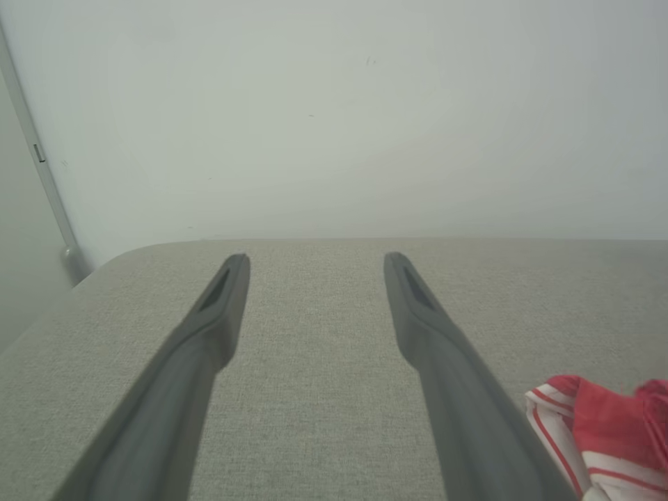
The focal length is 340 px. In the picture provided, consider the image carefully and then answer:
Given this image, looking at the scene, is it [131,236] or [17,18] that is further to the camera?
[131,236]

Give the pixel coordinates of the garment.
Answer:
(651, 431)

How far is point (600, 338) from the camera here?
314mm

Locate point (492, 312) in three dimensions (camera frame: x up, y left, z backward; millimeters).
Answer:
(-62, -161, -348)

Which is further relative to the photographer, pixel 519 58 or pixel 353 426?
pixel 519 58

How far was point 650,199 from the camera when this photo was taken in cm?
68.3

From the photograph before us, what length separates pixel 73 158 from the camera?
685mm

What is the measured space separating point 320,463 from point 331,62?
23.21 inches

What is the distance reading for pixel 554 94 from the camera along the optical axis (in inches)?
23.46

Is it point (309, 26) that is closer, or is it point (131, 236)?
point (309, 26)

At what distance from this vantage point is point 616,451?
7.97 inches

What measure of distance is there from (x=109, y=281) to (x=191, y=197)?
1.066 ft

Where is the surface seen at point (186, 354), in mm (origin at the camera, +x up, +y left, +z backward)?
(-21, 30, -71)

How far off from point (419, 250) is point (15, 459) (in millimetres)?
450

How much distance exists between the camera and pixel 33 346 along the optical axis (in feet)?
1.096

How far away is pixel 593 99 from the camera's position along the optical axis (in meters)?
0.598

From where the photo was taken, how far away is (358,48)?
569mm

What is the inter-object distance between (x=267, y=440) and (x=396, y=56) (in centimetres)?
59.6
